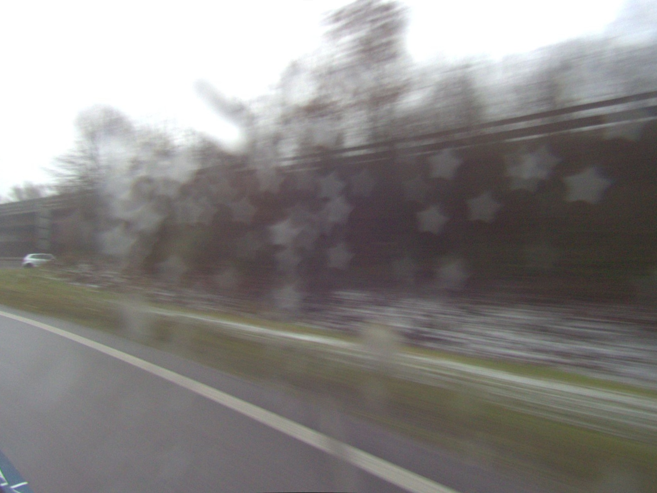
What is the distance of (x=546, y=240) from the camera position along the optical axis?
9.81 m

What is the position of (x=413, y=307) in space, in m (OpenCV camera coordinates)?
(1.96, 1.36, 9.60)

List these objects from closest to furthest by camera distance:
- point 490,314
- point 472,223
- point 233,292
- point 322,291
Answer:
point 490,314 → point 472,223 → point 322,291 → point 233,292

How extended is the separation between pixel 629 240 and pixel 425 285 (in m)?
4.09

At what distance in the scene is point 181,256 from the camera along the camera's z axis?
15.8 m

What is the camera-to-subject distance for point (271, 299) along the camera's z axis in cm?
1197

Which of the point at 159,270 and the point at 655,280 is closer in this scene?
the point at 655,280

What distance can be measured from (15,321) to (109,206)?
16639 mm

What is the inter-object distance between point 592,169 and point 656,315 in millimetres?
3869

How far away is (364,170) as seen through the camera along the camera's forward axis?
1200 cm

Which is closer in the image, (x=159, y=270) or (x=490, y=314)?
(x=490, y=314)

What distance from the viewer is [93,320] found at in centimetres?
948

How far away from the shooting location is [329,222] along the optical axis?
13.3m

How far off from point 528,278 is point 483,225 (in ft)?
6.64

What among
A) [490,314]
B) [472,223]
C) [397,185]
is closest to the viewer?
[490,314]

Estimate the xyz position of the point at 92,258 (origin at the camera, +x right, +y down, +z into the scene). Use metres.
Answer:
(-12.77, 0.61, 21.59)

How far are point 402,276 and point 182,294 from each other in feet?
26.6

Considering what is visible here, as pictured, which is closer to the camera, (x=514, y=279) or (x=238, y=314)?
(x=514, y=279)

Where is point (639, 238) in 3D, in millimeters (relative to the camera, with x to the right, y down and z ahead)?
(5638, -132, 7687)

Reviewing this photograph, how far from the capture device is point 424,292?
986 centimetres

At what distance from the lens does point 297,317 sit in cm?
1069

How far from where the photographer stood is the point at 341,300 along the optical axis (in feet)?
35.5

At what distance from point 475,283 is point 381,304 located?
219cm
